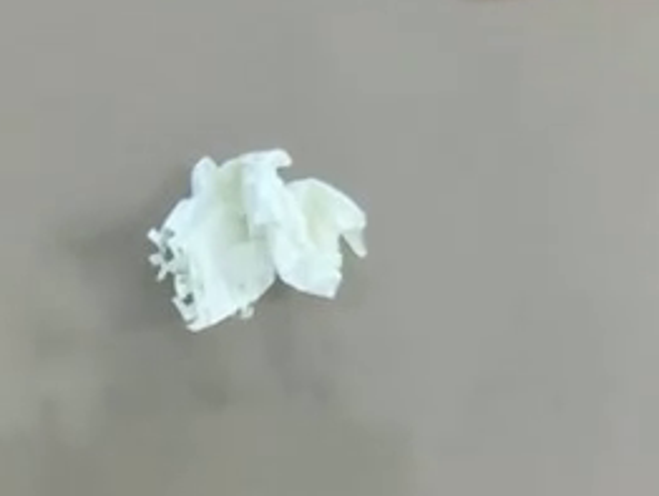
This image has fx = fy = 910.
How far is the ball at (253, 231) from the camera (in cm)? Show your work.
Actual size ≈ 7.2 cm
Endpoints: (153, 257), (358, 205)
Size in the image = sqrt((358 - 153)^2 + (257 - 205)^2) = 211 px
Distance = focal length * actual size / size in the image = 910 * 7.2 / 211 = 31.1 cm
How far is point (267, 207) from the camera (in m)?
0.29
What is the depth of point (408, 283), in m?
0.33
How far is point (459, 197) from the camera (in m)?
0.33
